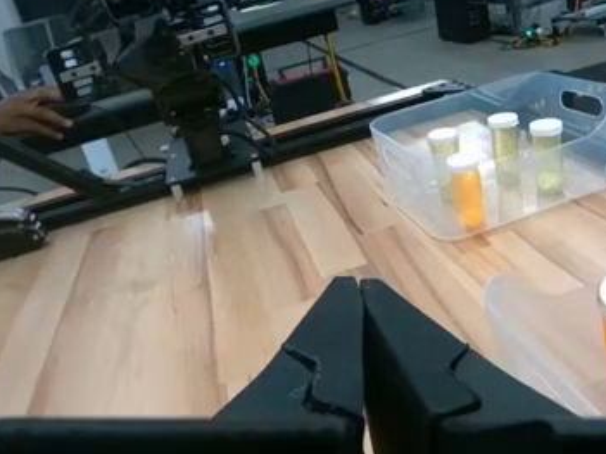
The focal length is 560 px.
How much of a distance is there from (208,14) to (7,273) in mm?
367

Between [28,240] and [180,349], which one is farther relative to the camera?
[28,240]

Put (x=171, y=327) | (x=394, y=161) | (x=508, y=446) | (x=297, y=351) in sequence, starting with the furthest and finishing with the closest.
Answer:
(x=394, y=161), (x=171, y=327), (x=297, y=351), (x=508, y=446)

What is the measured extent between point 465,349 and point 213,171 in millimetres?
669

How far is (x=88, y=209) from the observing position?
72.8 cm

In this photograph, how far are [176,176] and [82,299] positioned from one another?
0.777ft

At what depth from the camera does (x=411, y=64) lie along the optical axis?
432.2 cm

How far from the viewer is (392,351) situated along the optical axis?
3.05 inches

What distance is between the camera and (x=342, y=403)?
0.202 feet

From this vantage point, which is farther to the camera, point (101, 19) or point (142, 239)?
point (142, 239)

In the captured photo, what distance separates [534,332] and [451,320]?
5.3 centimetres

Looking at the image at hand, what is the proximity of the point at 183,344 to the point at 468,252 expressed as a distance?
0.770 feet

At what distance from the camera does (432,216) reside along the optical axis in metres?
0.481

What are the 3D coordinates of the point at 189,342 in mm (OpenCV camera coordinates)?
(-87, 88, 431)

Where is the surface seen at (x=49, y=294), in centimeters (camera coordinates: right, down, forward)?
(-25.3, 6.7, 56.4)

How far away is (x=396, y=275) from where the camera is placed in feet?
1.464

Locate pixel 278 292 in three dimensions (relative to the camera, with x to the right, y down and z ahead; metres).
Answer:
(-0.020, 0.054, 0.464)

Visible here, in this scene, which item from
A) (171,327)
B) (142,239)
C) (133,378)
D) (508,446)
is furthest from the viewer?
(142,239)

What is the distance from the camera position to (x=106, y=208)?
0.733 metres

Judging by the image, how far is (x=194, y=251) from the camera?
575 millimetres

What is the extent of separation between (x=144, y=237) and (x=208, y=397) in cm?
31.1

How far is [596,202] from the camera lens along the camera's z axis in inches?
18.56

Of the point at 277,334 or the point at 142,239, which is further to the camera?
the point at 142,239
